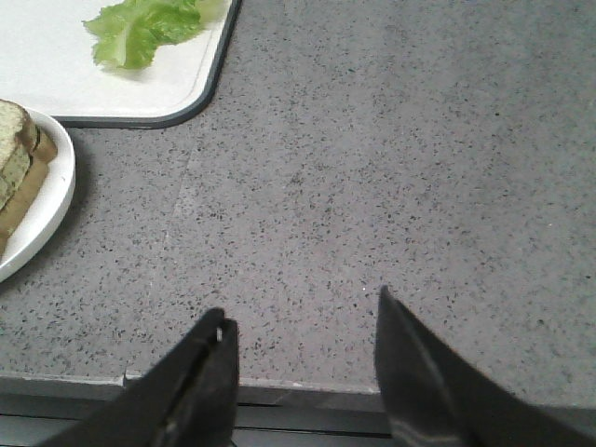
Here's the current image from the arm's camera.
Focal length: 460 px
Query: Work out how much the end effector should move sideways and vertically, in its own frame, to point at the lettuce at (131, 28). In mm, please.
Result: It's 153 mm left and 80 mm up in the gripper's frame.
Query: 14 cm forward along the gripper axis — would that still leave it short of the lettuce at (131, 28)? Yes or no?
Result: yes
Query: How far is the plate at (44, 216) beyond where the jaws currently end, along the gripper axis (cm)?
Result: Close to 19.6 cm.
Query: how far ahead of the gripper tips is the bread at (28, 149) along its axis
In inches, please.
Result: I'd say 8.9 in.
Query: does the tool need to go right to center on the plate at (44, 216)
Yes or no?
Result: no
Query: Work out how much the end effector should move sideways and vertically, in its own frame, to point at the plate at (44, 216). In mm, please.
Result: Aligning the claw with the plate at (44, 216) in the gripper's own frame takes 176 mm left and 43 mm down.
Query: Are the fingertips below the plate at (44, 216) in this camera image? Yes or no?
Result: Yes.
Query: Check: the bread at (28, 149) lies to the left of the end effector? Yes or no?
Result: yes
